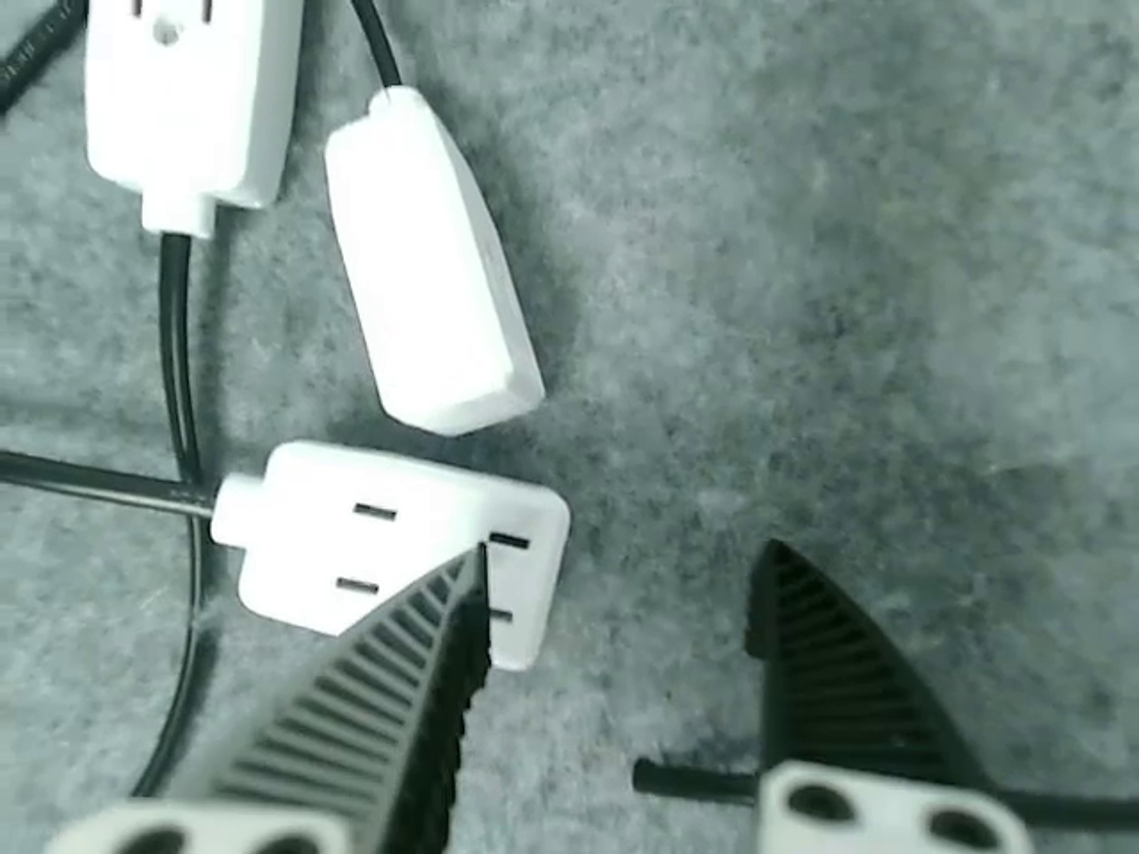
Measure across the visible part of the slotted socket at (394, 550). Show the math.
True size ≈ 5.7 cm
Edge pixels: (214, 515), (556, 583)
Size in pixels = √((556 - 214)² + (583 - 515)²) = 349 px
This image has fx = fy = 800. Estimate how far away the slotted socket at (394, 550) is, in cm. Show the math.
Depth = focal length × true size / size in pixels = 800 × 5.7 / 349 = 13.1 cm
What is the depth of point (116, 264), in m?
0.15
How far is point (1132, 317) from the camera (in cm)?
14.9
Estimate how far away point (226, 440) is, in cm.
15.2
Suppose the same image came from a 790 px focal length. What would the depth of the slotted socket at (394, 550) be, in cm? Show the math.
Depth = focal length × true size / size in pixels = 790 × 5.7 / 349 = 12.9 cm
